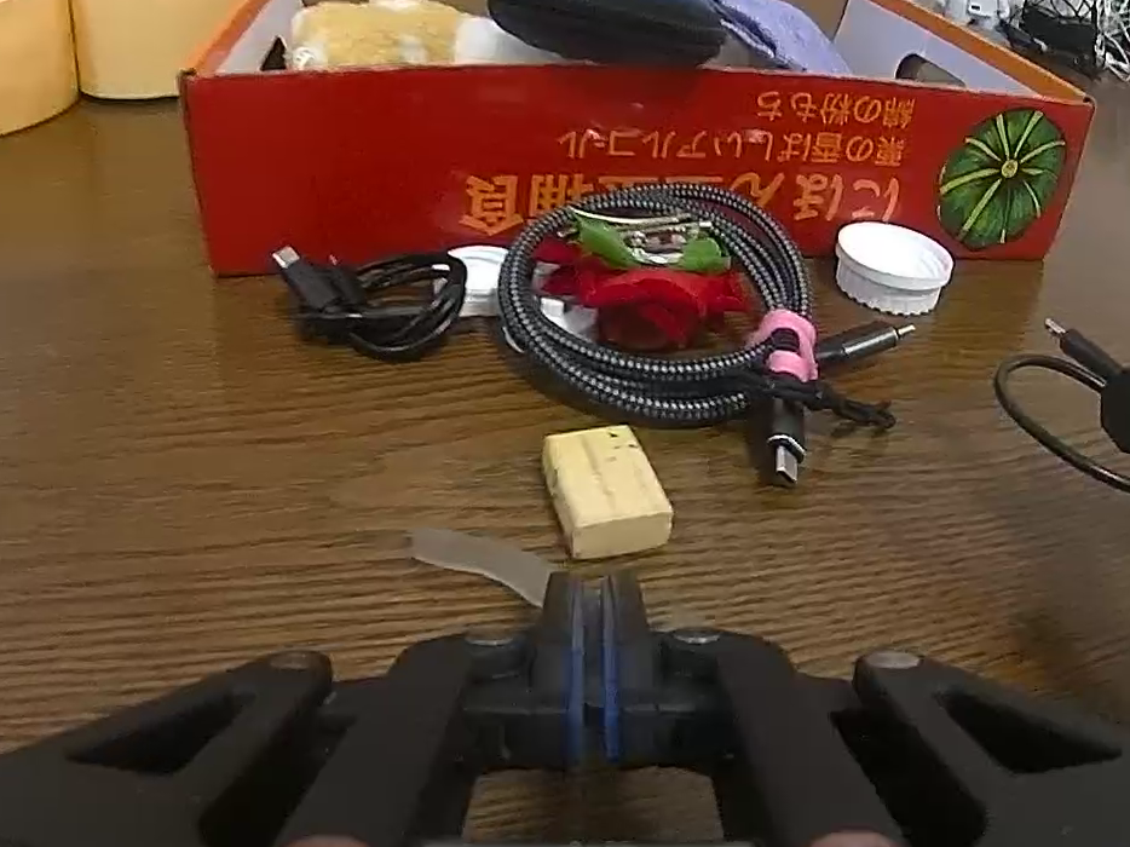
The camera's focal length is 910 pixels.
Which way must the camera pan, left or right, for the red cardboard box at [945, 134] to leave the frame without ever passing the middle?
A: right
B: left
B
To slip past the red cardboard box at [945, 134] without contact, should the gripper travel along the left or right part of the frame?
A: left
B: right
A
